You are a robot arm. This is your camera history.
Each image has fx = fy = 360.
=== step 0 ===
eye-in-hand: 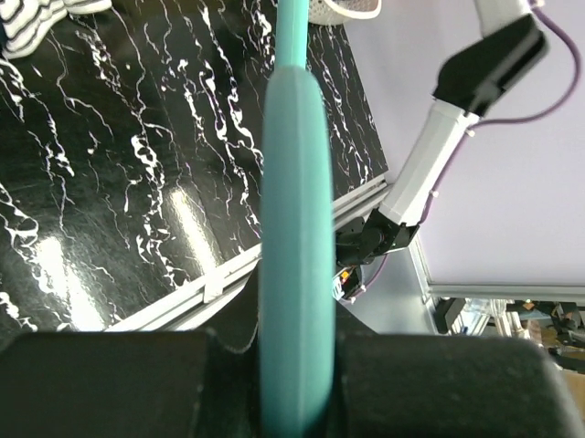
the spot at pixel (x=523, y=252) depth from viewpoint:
77.5 centimeters
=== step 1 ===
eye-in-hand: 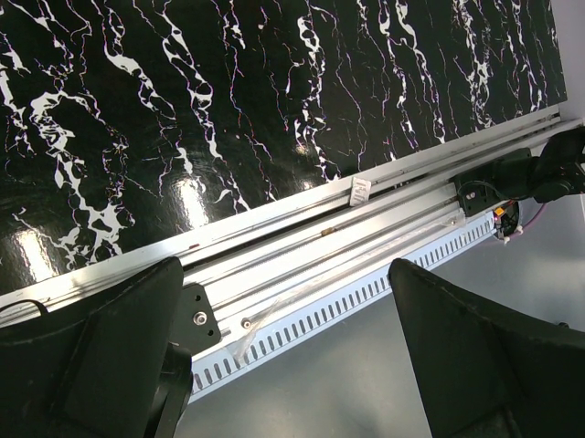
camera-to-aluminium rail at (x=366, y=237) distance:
47.7 centimeters
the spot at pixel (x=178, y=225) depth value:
36.6 centimeters
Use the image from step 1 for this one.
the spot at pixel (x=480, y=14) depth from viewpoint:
58.2 centimeters
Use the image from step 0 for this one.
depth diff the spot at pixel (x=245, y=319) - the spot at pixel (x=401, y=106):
-72.7 centimeters
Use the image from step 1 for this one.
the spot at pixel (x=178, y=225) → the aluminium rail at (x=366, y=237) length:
24.4 centimeters
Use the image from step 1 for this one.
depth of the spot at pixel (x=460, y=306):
9.4 centimeters
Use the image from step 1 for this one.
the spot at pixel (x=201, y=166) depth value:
37.7 centimeters
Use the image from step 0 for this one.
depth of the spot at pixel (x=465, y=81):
46.6 centimeters
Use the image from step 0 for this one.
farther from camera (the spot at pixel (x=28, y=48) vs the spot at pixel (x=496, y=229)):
The spot at pixel (x=496, y=229)
